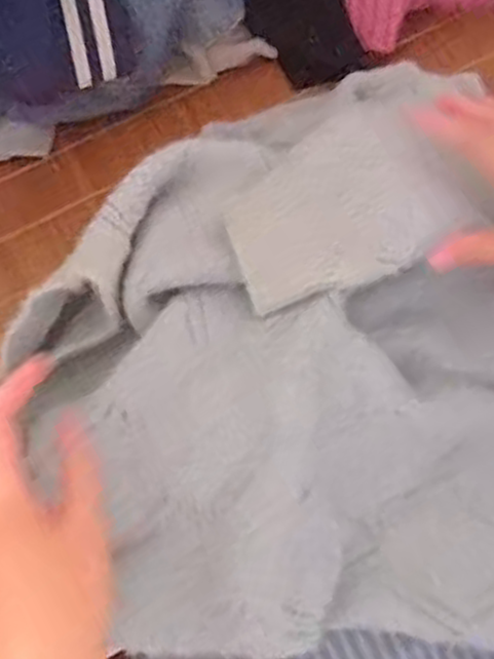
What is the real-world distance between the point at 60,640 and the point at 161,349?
0.163m

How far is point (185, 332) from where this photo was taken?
19.17 inches

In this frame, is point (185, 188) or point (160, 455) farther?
point (185, 188)

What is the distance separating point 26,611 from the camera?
373 millimetres

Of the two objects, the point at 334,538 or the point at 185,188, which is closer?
the point at 334,538

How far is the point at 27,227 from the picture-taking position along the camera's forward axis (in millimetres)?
593

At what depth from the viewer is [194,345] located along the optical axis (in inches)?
19.04

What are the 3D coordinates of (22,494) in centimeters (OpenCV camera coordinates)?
(-10.2, 7.2, 38.8)

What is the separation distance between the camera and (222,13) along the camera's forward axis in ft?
1.881

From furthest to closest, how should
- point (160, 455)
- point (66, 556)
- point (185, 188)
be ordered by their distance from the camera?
point (185, 188) → point (160, 455) → point (66, 556)

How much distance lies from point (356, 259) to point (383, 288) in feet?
0.092

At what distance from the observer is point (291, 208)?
495 millimetres

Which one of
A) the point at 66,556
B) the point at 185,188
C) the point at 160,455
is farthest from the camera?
the point at 185,188

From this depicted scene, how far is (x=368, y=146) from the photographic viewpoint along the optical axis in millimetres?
485

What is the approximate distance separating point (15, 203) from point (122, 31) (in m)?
0.151

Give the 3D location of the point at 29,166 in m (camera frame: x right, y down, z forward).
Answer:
(-0.166, -0.125, 0.605)

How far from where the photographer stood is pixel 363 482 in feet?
1.586

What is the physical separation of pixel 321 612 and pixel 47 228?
1.043 feet

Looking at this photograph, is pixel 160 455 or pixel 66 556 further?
pixel 160 455

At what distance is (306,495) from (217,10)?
346 mm

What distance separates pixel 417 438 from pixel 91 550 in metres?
0.195

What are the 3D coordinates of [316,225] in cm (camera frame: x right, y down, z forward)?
(4.2, -6.4, 48.5)

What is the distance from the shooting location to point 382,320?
0.486 m
